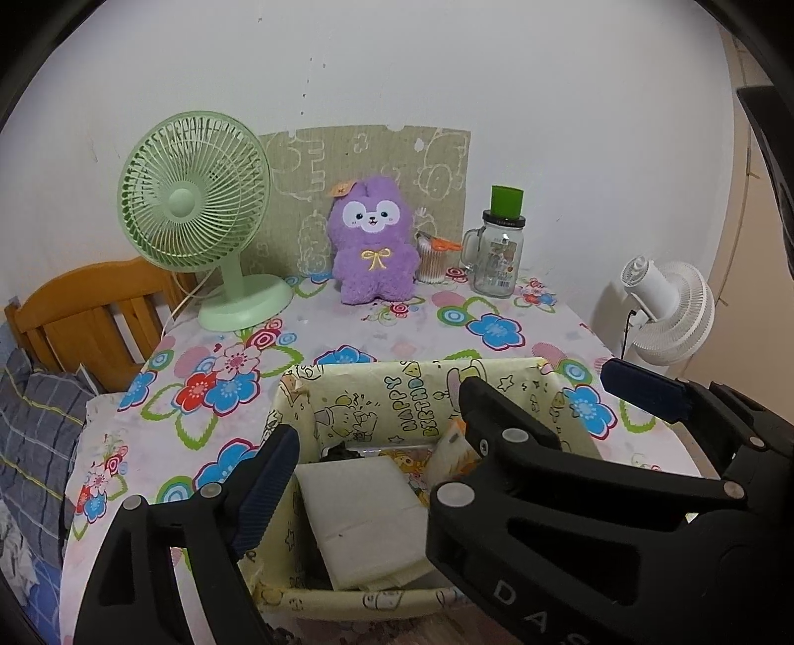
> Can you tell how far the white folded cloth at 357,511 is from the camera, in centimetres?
It's 15.4 centimetres away.
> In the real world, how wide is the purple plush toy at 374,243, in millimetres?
It's about 132 millimetres across.
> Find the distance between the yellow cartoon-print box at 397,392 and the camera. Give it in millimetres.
About 221 millimetres.
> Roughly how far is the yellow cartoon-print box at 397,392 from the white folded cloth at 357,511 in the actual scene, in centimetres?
My estimate is 9.2 centimetres.
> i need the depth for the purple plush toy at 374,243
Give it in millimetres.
That's 454 millimetres.
